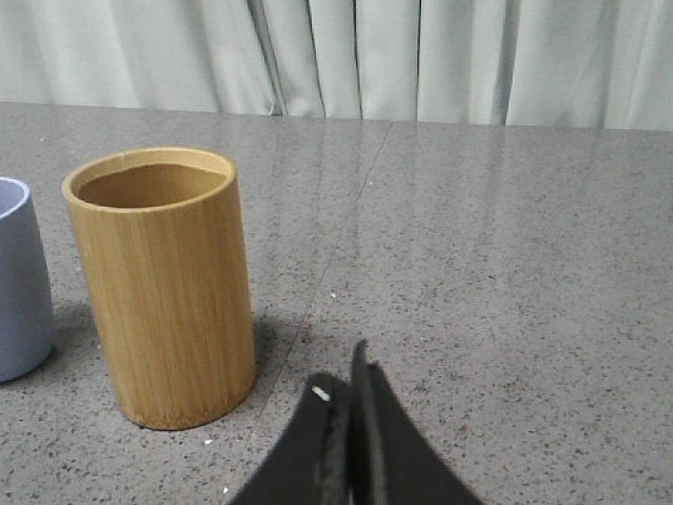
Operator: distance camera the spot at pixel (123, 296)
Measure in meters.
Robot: 0.290 meters
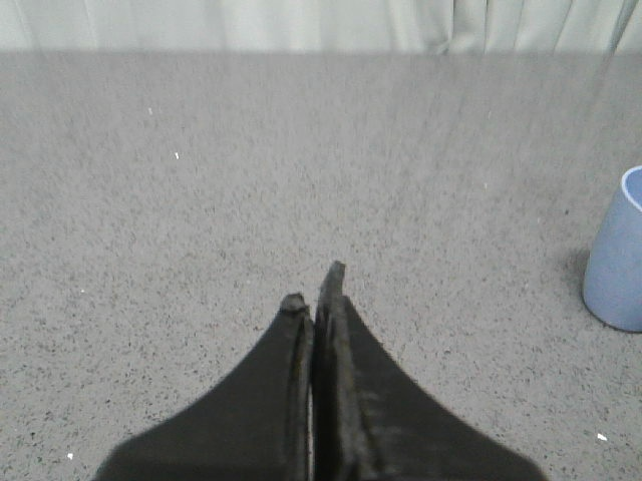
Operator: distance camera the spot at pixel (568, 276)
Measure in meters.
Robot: 0.411 meters
